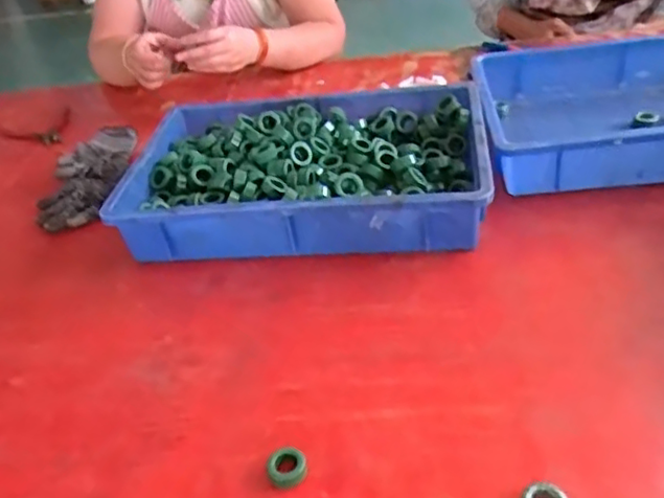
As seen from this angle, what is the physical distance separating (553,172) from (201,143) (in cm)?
45.1

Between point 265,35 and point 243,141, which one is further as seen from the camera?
point 265,35

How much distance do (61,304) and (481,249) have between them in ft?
1.585

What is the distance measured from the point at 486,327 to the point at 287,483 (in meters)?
0.237

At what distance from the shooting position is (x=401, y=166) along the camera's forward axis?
0.756 meters

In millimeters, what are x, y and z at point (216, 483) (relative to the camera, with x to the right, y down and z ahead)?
(-93, 190, 537)

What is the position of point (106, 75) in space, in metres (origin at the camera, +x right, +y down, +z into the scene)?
(-0.433, -0.332, 1.273)

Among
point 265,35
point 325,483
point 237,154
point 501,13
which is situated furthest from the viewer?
point 501,13

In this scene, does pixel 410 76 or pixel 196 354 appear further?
pixel 410 76

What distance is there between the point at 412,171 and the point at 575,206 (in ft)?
0.644

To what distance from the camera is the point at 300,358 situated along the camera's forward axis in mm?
630

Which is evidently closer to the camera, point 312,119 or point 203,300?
point 203,300

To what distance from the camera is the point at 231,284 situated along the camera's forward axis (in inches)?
29.73

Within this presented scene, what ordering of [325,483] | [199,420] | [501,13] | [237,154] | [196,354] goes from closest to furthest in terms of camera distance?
1. [325,483]
2. [199,420]
3. [196,354]
4. [237,154]
5. [501,13]

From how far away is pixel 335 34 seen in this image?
123.6cm

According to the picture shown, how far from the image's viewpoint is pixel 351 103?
0.913 m

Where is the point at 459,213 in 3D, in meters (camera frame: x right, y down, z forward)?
(0.135, -0.037, 0.702)

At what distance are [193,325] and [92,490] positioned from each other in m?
0.202

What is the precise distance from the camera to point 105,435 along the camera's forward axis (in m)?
0.585

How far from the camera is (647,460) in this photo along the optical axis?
49.6 cm

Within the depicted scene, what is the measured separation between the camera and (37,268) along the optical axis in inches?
32.76

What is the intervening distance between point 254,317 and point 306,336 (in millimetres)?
73

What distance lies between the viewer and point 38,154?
107.1cm
